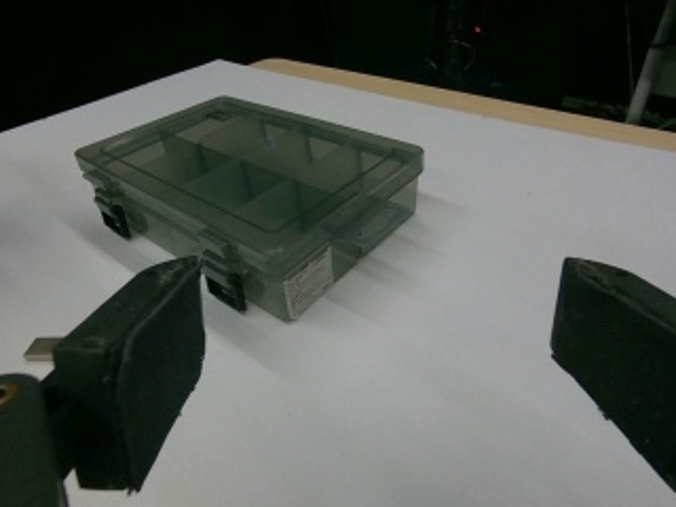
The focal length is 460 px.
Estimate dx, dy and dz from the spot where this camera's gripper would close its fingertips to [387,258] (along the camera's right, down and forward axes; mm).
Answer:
(21, -3, 166)

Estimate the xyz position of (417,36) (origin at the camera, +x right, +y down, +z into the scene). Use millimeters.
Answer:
(271, -741, 1563)

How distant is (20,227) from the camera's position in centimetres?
33.2

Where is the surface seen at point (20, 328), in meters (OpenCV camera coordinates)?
(-0.175, 0.041, 0.251)

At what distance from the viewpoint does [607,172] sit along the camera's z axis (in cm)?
33.4

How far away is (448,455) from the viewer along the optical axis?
18.1 centimetres

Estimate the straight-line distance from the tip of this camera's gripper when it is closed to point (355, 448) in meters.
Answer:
0.10

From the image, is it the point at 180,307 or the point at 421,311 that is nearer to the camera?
the point at 180,307

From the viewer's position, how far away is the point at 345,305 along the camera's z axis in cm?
25.0

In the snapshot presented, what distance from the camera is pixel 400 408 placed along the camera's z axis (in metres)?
0.20

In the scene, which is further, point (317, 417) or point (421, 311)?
point (421, 311)

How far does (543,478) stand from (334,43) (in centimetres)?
164.4

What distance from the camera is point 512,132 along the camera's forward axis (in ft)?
1.30

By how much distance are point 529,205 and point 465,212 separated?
0.142ft

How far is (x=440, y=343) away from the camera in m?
0.23

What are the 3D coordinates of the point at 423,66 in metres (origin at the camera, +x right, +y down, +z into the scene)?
(0.298, -0.653, 1.597)

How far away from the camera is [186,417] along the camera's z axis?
0.20 metres

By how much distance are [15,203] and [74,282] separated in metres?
0.14

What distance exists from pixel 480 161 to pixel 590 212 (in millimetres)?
93

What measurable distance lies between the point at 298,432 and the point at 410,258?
0.13 metres

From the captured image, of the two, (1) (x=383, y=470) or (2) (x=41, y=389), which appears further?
(1) (x=383, y=470)

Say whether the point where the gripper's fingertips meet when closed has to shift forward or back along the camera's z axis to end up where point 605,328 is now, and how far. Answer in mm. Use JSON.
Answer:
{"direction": "back", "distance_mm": 33}

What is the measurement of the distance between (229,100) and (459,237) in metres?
0.22

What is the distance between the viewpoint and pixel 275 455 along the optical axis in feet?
0.61

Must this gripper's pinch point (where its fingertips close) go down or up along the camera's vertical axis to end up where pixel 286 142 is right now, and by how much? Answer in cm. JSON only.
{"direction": "up", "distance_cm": 8.6}

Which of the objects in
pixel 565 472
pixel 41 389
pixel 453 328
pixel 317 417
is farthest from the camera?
pixel 453 328

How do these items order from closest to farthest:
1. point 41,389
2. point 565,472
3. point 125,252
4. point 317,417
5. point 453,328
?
point 41,389 < point 565,472 < point 317,417 < point 453,328 < point 125,252
